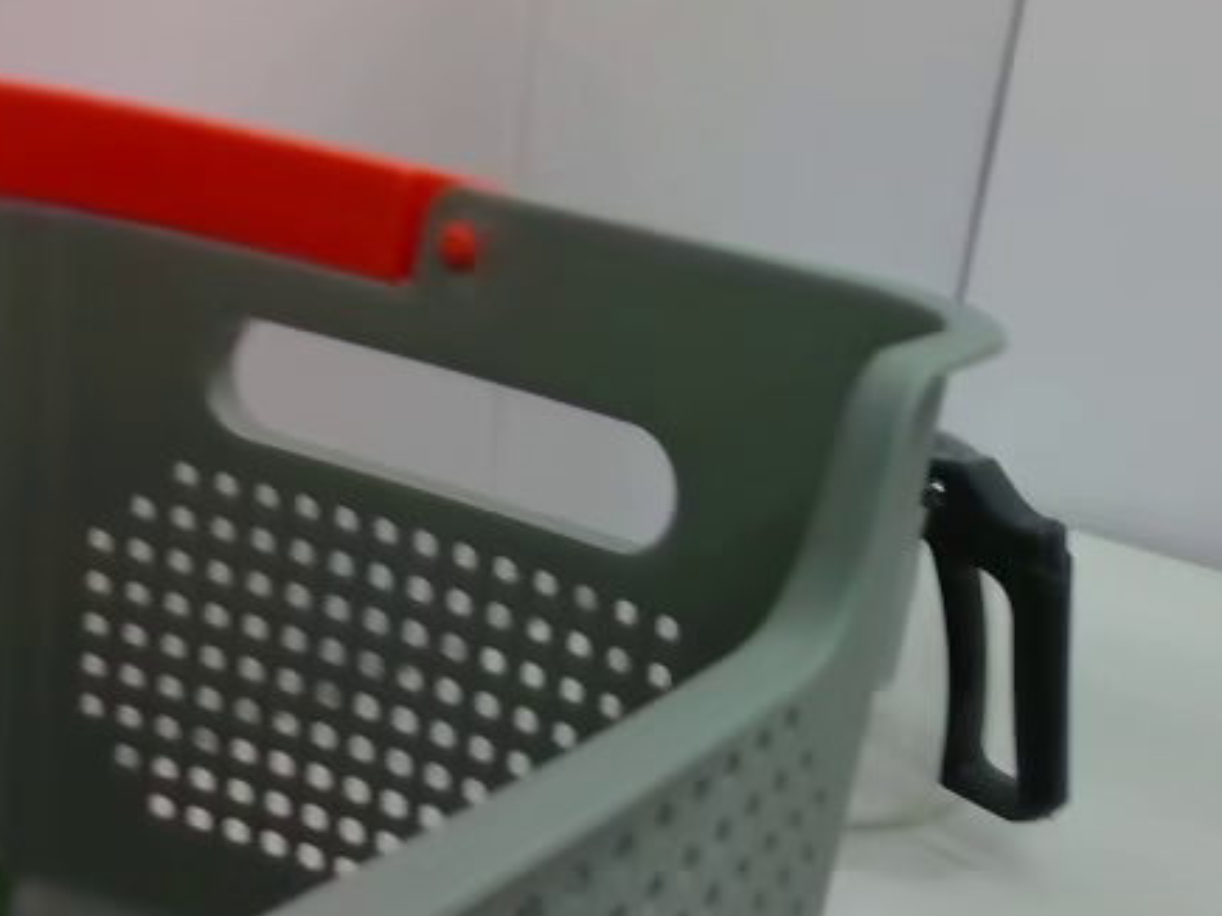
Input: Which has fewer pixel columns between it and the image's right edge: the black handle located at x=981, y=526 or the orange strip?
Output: The black handle
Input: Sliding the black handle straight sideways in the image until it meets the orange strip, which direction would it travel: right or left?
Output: Left
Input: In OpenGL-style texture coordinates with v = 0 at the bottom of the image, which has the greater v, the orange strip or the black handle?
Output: The orange strip
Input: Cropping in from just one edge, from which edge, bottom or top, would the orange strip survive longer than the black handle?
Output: Bottom
